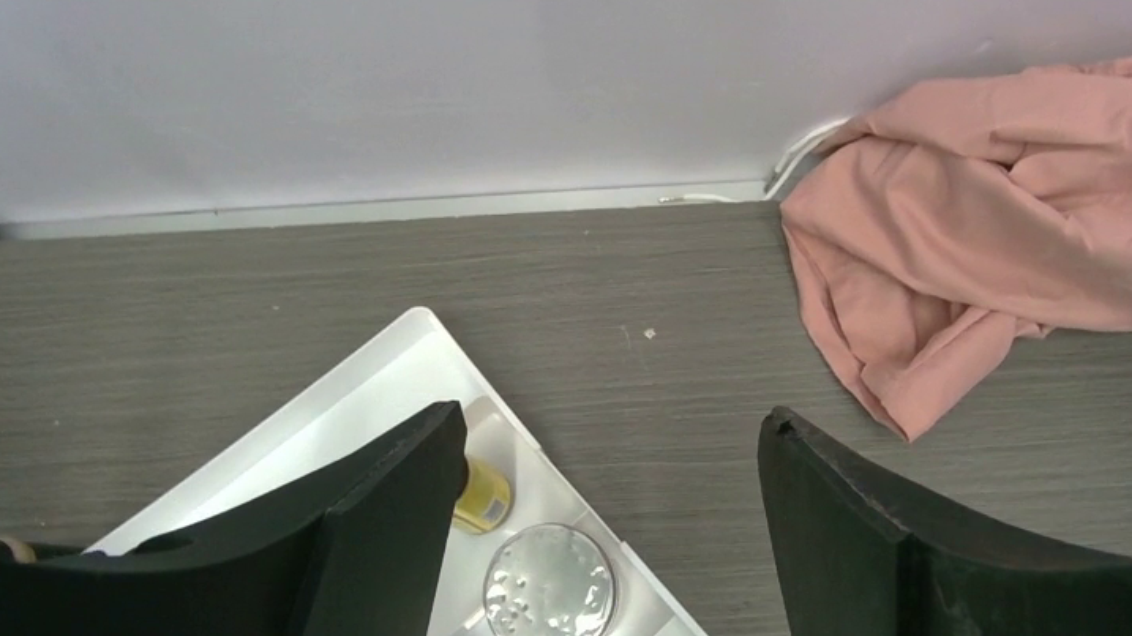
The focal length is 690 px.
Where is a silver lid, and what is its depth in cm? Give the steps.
Position in the image: (550, 589)
Edges: (485, 594), (614, 594)
Size in the image = 614 - 485 = 129 px
True size ~ 5.5 cm
Depth = focal length * true size / size in the image = 690 * 5.5 / 129 = 29.4 cm
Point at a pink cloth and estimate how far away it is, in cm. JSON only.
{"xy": [1042, 199], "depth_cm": 38.4}
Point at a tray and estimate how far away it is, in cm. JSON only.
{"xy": [411, 370], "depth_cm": 48.9}
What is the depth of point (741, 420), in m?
0.467
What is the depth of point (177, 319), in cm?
51.8
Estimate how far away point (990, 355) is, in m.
0.431
